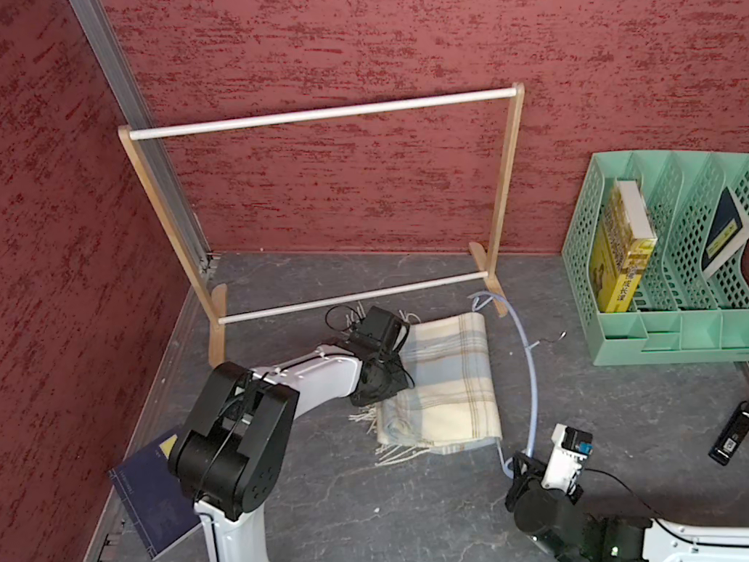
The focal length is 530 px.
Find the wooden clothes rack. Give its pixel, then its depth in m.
(220, 321), 1.087 m
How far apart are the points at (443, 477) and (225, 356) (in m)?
0.494
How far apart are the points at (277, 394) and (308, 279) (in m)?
0.696
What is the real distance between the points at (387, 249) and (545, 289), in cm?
38.6
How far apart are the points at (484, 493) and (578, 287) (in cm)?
49.1
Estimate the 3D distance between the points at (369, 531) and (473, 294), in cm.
47.5
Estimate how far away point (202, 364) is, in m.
1.045
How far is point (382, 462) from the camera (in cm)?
91.2
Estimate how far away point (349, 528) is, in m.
0.847
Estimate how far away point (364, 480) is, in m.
0.898
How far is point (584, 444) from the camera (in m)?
0.716
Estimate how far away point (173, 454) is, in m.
0.516
